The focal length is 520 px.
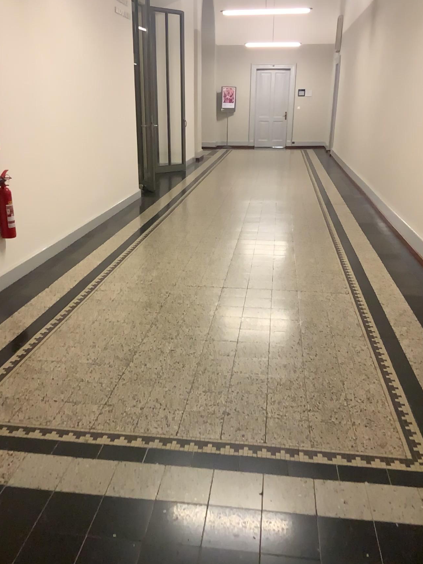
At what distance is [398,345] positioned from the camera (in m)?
3.23

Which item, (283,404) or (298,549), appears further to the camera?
(283,404)

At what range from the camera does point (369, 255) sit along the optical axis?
4.99 meters

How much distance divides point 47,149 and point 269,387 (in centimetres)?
322

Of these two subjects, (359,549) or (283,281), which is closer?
(359,549)

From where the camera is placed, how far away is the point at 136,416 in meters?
2.50

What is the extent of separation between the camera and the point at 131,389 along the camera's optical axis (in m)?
2.73

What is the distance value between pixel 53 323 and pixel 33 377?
0.73 m

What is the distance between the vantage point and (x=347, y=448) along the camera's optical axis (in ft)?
7.50

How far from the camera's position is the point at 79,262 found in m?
4.82

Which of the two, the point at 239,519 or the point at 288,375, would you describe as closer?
the point at 239,519

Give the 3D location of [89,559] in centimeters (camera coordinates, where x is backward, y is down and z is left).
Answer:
(-172, 91, 40)

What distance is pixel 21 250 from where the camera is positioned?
4440 millimetres

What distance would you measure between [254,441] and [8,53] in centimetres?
354

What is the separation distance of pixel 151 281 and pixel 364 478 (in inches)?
102

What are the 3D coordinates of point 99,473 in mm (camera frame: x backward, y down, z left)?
(-2116, 776, 454)

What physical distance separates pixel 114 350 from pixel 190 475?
1.22 metres

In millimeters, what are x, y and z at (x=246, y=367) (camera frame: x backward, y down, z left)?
(-2963, 487, -201)

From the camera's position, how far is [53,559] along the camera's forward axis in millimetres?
1716

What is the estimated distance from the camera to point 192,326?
350 centimetres

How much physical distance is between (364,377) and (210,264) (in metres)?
2.16

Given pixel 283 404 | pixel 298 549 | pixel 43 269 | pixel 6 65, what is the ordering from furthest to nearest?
pixel 43 269 → pixel 6 65 → pixel 283 404 → pixel 298 549

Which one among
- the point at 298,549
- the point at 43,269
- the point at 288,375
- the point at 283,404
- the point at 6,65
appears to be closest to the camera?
the point at 298,549
